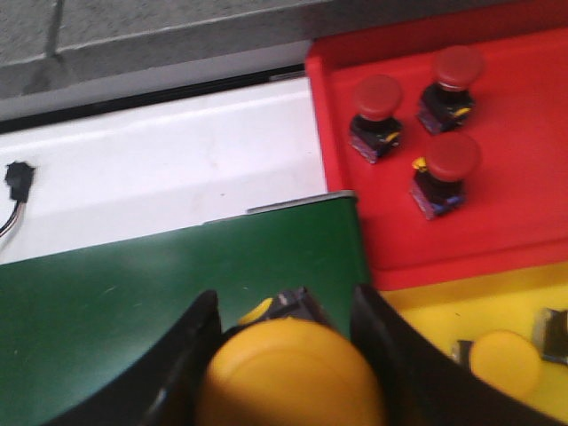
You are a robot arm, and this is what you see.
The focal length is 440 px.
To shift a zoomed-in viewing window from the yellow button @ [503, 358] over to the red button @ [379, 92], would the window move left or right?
Left

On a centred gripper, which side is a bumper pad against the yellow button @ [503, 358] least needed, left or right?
Left

